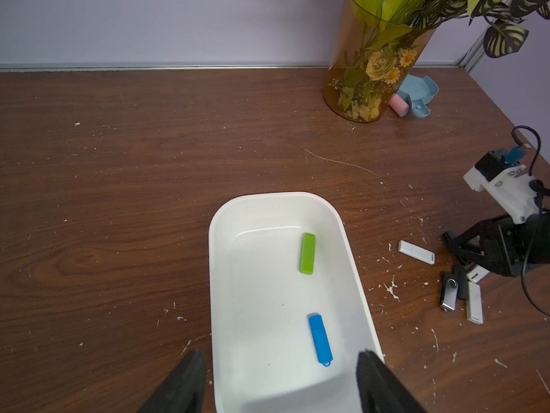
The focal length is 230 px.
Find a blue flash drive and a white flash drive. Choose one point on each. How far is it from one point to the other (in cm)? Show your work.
Blue flash drive: pixel (325, 356), depth: about 27.8 cm
White flash drive: pixel (411, 250), depth: about 36.5 cm
Gap across the image: about 18.7 cm
Depth gap = 36.5 - 27.8 = 8.7 cm
Total distance = sqrt(gap across the image^2 + depth gap^2) = sqrt(18.7^2 + 8.7^2) = 20.6 cm
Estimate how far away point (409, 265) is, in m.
0.360
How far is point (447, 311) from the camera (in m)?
0.334
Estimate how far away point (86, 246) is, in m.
0.303
